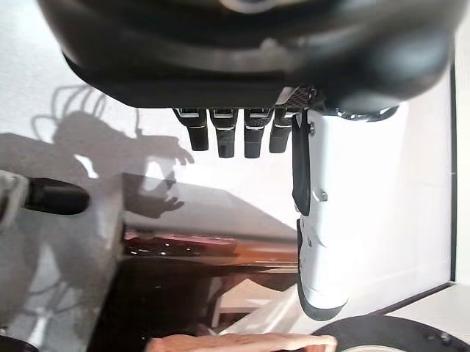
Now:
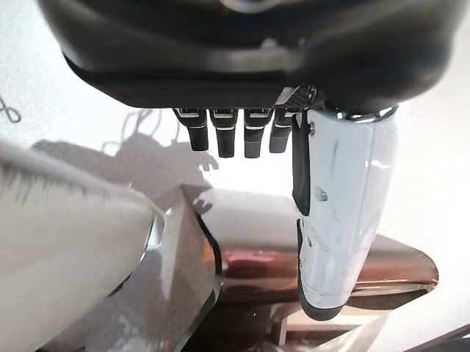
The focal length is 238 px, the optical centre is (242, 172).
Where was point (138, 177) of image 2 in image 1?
[76, 162]
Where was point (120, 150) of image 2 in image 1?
[58, 134]
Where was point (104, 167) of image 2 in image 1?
[39, 150]
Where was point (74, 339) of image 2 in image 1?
out of view
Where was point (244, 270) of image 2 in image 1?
[143, 248]
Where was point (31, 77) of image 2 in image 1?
out of view
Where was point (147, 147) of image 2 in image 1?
[88, 133]
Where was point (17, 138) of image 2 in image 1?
out of view
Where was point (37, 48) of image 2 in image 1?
out of view
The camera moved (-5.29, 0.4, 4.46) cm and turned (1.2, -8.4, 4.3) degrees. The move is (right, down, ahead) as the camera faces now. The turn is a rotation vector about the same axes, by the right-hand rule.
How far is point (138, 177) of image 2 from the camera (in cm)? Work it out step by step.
Match in image 1: (76, 162)
Lens distortion: small
Without the rotation = (76, 162) rotated by (-1.2, 8.4, -4.3) degrees = (123, 178)
Parallax in x = 123 - 138 = -15 px
Pixels from centre = 123 - 242 = -119 px
Depth = (focal length · move right - pixels from centre · move ahead) / parallax = (238 · (-5.29) - (-119) · 4.46) / (-15) = (-1259.02 - (-530.74)) / (-15) = -728.28 / (-15) = 48.6 cm
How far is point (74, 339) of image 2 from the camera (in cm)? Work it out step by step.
Match in image 1: out of view, so can't triangulate
Estimated depth ≈ 42.7 cm
